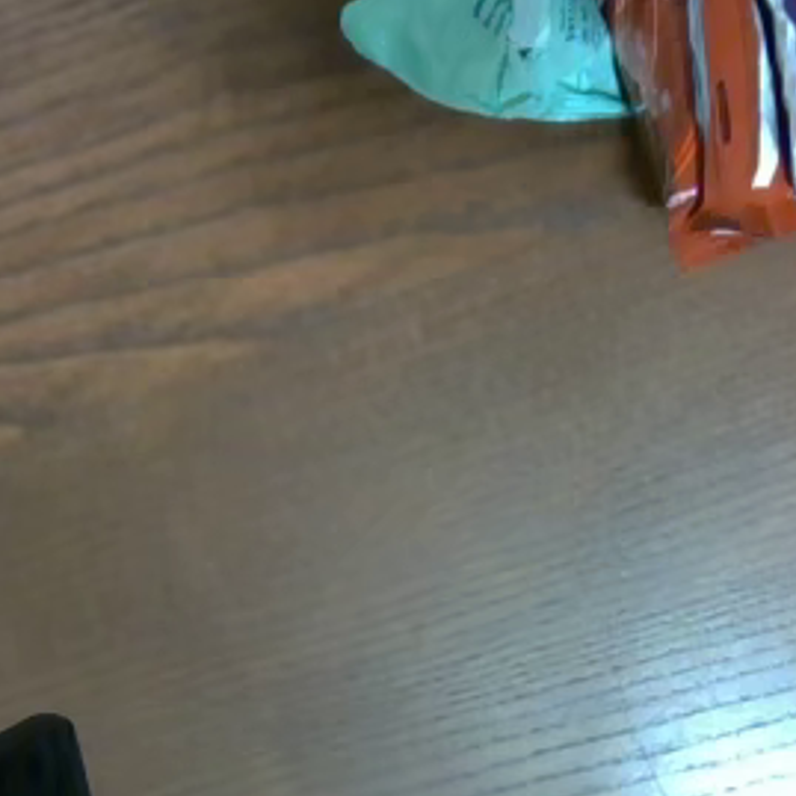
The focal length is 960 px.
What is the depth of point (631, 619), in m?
0.27
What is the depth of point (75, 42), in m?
0.27
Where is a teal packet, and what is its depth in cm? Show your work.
Pixel: (477, 22)
Edges: (344, 10), (599, 10)
Apparent size = 599 - 344 = 255 px
True size ≈ 6.4 cm
Depth = focal length · true size / apparent size = 960 · 6.4 / 255 = 24.1 cm
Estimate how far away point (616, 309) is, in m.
0.27
